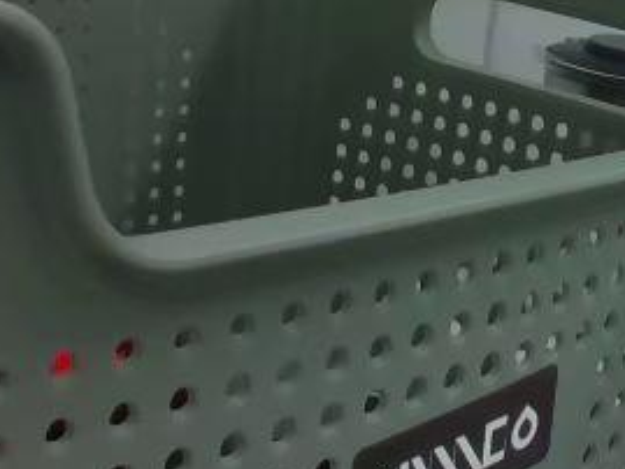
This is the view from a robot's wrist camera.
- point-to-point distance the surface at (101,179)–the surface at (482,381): 26.2 cm
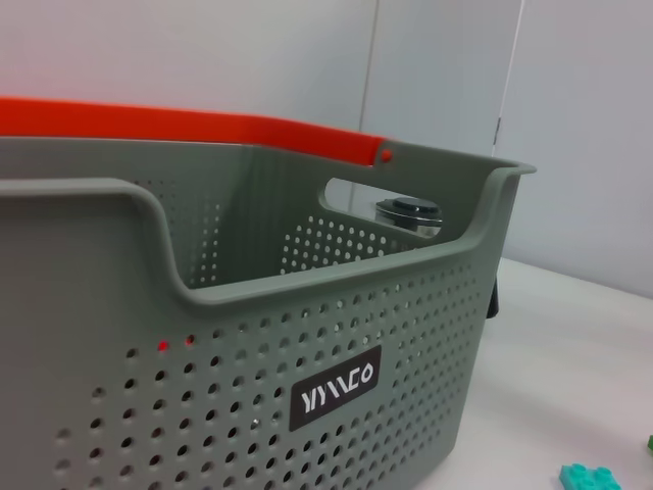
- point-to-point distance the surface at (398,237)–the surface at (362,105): 24.2 cm
